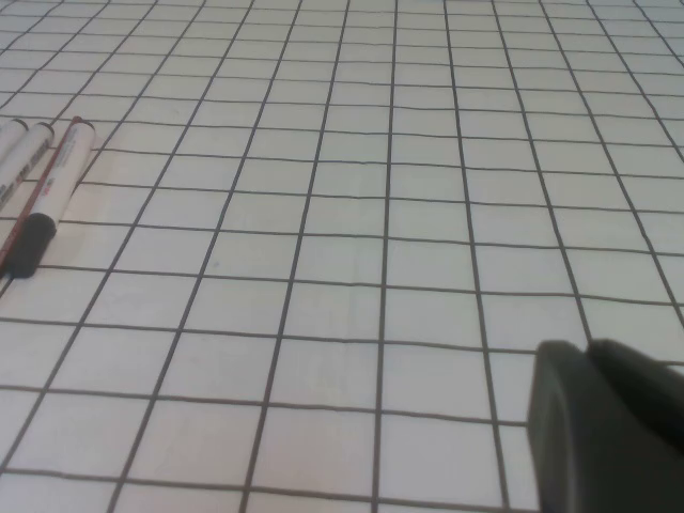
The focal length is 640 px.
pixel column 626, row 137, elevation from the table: 0 cm
